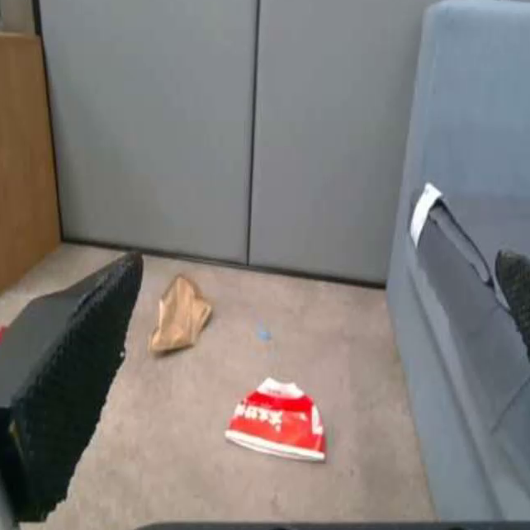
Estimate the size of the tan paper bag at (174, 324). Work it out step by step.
True size ~ 18.0 cm
Opposite edges: (155, 355), (198, 287)
Size in pixels = sqrt((198 - 155)**2 + (355 - 287)**2) = 80 px
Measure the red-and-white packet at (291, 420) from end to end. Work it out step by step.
True size ~ 16.1 cm
Opposite edges: (235, 409), (324, 427)
Size in pixels = sqrt((324 - 235)**2 + (427 - 409)**2) = 91 px
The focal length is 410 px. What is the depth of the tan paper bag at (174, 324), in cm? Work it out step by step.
Depth = focal length * true size / size in pixels = 410 * 18.0 / 80 = 92.2 cm
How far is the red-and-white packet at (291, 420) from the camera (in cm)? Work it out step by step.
Depth = focal length * true size / size in pixels = 410 * 16.1 / 91 = 72.5 cm
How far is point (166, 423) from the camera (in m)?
0.717
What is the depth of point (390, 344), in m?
0.999
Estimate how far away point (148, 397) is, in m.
0.767
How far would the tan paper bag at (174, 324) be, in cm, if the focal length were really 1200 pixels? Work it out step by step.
Depth = focal length * true size / size in pixels = 1200 * 18.0 / 80 = 270.0 cm
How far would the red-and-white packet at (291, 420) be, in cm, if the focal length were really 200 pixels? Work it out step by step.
Depth = focal length * true size / size in pixels = 200 * 16.1 / 91 = 35.4 cm
